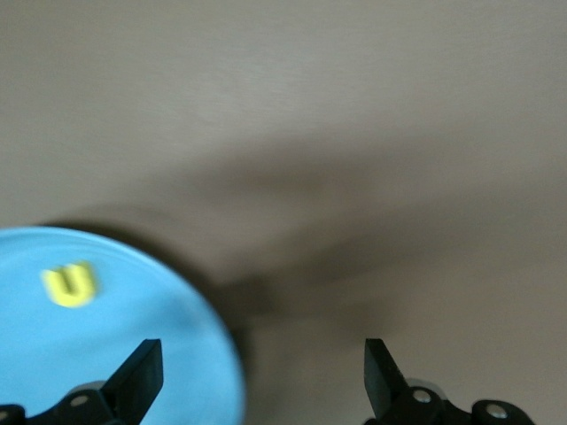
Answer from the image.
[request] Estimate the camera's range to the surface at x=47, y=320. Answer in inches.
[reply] 8.1 in.
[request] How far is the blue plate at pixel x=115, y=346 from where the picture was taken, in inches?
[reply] 8.3 in.
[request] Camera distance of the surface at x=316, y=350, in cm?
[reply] 21.9 cm.
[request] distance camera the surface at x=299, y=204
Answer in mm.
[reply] 197 mm.
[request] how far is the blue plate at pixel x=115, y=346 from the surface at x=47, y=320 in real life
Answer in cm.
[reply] 4.3 cm.
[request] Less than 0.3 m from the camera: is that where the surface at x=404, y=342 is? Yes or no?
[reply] Yes.
